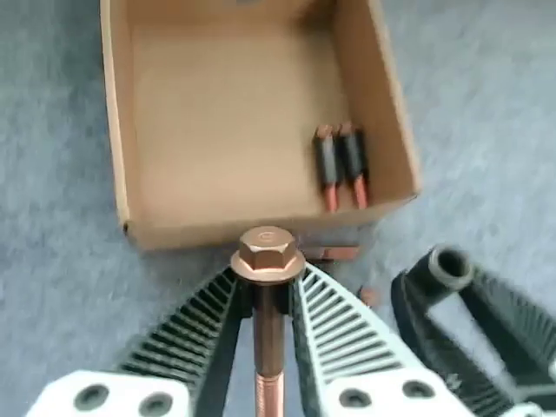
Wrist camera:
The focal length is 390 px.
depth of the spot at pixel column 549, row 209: 327 millimetres.
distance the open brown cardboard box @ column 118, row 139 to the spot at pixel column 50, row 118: 102 millimetres.
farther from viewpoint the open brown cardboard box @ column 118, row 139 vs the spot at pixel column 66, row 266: The spot at pixel column 66, row 266.
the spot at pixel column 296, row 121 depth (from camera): 305 millimetres.
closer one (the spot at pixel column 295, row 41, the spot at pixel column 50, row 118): The spot at pixel column 50, row 118.
